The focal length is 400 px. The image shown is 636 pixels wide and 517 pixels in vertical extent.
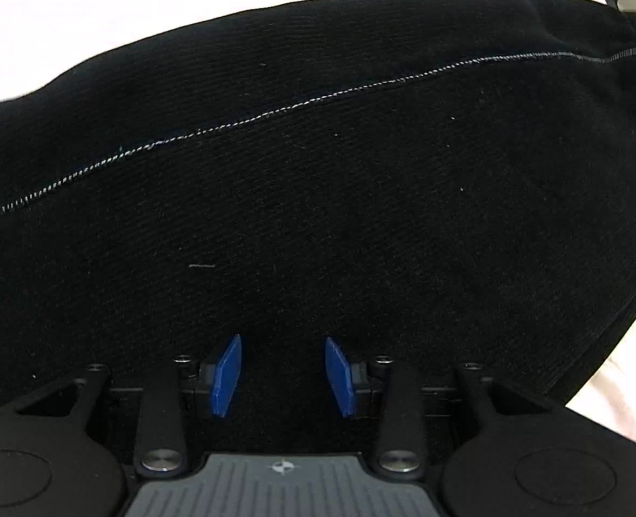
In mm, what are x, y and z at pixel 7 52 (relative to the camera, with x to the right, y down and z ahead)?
(-225, -152, 197)

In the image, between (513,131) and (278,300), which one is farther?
(513,131)

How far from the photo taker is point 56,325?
13.1 centimetres

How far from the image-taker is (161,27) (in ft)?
0.711

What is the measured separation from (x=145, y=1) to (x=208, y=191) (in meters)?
0.191

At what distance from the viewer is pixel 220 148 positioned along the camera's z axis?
157 millimetres

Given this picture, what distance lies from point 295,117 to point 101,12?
193 millimetres

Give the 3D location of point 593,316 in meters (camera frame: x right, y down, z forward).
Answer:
(0.147, 0.031, 0.174)

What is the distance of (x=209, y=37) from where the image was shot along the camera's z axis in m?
0.159

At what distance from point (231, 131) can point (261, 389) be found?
0.347 ft

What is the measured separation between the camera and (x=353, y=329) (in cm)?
15.6

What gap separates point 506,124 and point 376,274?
11.7cm

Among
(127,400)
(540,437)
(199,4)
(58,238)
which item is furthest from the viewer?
(199,4)

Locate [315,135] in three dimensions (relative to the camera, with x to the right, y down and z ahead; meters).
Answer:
(-0.001, -0.053, 0.168)

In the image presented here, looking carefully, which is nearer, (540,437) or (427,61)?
(540,437)

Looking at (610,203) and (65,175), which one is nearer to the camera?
(65,175)

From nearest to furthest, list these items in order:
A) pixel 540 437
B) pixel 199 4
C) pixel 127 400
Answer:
pixel 540 437
pixel 127 400
pixel 199 4

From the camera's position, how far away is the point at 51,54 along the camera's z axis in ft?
0.657

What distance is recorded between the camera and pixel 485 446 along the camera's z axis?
0.064 m

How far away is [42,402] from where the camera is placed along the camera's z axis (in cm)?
7.2

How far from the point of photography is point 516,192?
18.5 cm

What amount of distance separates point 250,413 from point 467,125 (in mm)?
170

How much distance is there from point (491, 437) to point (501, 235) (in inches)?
5.21
